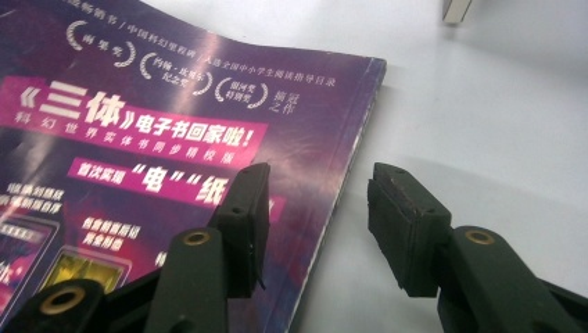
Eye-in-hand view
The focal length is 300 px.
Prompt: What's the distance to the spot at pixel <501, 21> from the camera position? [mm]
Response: 138 mm.

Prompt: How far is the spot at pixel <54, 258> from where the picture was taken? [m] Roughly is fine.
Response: 0.14 m.

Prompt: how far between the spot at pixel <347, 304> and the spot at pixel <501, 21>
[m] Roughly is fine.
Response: 0.14 m.

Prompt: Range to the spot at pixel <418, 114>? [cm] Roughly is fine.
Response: 13 cm.

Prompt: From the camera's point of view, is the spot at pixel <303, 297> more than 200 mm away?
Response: No.

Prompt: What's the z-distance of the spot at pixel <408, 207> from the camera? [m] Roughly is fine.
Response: 0.07 m.

